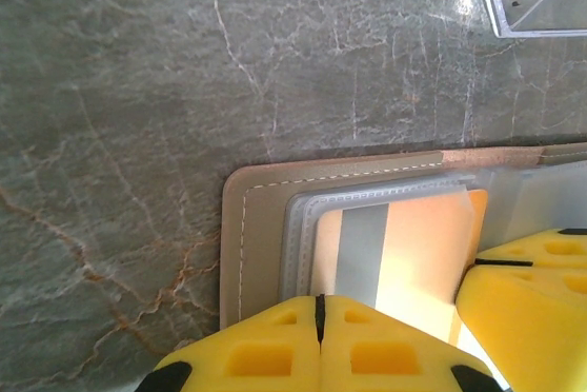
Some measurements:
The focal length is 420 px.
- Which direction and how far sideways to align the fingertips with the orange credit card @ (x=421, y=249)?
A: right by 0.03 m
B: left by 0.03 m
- A: right by 0.03 m
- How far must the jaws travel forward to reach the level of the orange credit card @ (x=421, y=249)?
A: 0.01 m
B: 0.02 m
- B: 0.02 m
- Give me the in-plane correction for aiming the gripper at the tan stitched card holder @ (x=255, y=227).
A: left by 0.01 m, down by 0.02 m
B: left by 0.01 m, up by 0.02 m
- B: left by 0.01 m, up by 0.02 m
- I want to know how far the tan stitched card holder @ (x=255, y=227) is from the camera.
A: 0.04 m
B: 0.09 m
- B: 0.09 m
